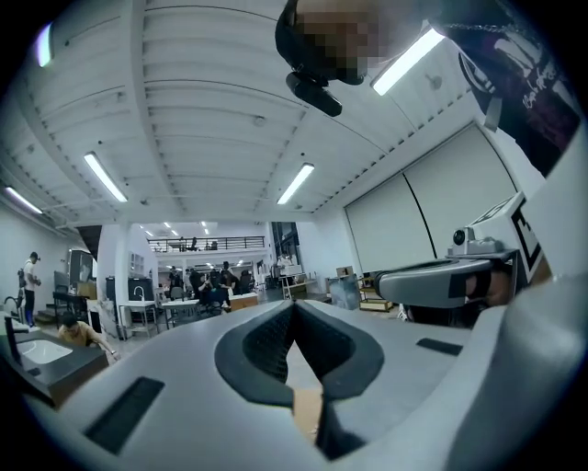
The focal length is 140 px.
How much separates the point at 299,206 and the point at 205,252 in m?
4.34

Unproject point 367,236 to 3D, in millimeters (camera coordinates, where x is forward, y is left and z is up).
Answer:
(3164, -1823, -83)

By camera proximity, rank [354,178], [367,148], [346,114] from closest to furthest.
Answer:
[346,114] → [367,148] → [354,178]

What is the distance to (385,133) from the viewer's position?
1759 millimetres

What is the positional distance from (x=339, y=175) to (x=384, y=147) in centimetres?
106.8

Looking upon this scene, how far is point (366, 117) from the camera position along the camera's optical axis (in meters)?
1.48

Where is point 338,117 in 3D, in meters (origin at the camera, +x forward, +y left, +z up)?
(1.487, -0.614, 1.554)

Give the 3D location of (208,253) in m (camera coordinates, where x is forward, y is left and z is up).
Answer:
(5.081, 3.405, -0.806)

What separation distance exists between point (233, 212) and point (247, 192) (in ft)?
2.80

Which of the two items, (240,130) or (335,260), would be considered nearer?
(240,130)

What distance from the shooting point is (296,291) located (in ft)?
15.36

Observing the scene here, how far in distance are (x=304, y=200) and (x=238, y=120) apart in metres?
2.59

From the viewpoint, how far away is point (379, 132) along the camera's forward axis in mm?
1733

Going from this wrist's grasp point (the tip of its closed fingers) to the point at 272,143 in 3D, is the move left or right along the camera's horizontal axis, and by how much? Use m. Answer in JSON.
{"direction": "left", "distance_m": 0.299}

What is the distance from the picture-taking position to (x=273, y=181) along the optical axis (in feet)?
8.70

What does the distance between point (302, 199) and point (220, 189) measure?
2.01 metres

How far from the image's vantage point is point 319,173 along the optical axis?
267.2 centimetres

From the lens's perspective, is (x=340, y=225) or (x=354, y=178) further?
(x=340, y=225)

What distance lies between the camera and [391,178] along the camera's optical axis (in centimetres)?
247.4

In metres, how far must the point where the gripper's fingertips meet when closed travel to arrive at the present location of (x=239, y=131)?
2.06

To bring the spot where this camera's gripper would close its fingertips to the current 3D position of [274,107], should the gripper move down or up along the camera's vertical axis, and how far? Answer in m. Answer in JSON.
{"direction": "up", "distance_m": 1.518}

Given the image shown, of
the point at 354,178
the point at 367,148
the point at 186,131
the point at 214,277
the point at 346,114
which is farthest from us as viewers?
the point at 214,277

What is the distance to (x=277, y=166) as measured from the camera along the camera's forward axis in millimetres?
2219

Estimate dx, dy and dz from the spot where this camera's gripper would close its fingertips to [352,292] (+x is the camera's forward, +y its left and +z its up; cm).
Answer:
(278.5, -135.9, -131.0)

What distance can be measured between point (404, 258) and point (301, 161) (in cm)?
276.6

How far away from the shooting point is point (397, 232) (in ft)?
8.21

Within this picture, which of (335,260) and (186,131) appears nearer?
(186,131)
